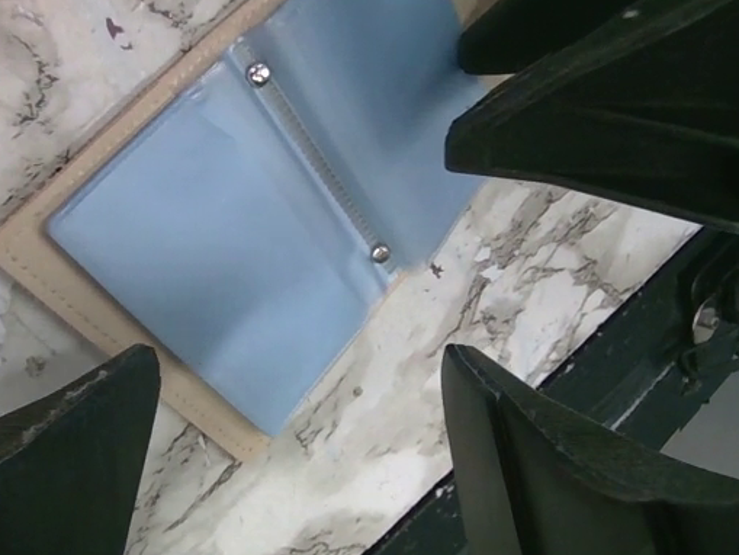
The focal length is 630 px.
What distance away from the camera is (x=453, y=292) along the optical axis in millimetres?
245

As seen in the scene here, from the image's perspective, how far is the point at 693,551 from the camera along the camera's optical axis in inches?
2.01

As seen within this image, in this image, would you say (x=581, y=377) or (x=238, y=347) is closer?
(x=238, y=347)

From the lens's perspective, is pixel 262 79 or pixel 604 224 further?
pixel 604 224

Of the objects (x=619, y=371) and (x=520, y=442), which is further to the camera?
(x=619, y=371)

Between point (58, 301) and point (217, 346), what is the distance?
45mm

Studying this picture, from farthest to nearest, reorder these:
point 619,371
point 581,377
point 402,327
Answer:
point 619,371
point 581,377
point 402,327

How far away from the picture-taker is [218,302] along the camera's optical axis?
178mm

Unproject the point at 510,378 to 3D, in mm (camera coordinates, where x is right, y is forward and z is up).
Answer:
(26, 120, -19)

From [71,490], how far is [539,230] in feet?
0.717

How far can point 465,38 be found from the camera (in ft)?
0.656

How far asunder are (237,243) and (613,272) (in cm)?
21.1

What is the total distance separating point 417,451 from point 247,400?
95mm

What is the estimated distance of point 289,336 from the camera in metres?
0.194

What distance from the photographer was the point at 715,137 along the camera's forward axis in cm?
15.0

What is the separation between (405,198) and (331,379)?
0.067 metres

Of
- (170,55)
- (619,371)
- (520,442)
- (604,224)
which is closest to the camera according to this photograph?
(520,442)

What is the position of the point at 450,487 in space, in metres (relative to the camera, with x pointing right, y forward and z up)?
(0.035, 0.279, -0.092)

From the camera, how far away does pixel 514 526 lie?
9.2 centimetres

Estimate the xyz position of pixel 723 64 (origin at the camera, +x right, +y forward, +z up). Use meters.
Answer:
(0.078, 0.142, 0.047)

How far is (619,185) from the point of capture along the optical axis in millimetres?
167

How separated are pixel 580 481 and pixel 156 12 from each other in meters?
0.140

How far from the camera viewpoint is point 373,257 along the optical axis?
210 mm
